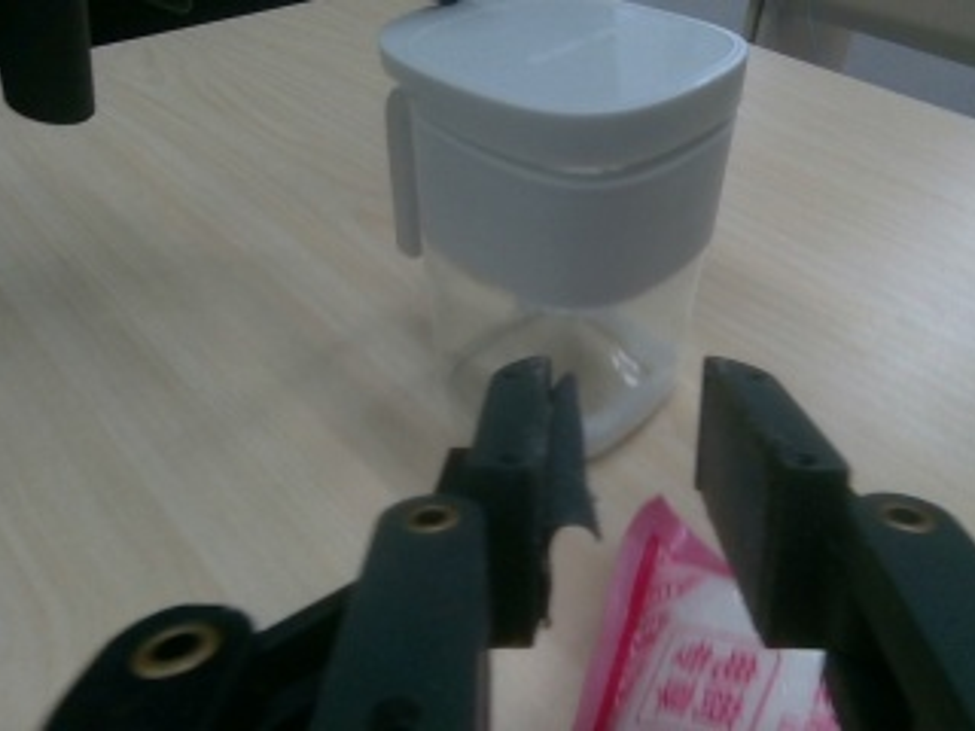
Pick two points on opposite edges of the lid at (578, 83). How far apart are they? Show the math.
Real span: about 8.1 cm
Edge pixels: (400, 83), (738, 83)
Span in pixels = 738 - 400 = 338 px
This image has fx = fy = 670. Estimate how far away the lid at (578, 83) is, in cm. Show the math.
Depth = focal length * real span / span in pixels = 670 * 8.1 / 338 = 16.1 cm
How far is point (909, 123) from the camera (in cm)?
41.4
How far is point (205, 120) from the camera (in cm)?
37.2
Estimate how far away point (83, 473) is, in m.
0.206
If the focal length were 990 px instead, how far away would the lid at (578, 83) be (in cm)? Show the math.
Depth = focal length * real span / span in pixels = 990 * 8.1 / 338 = 23.7 cm
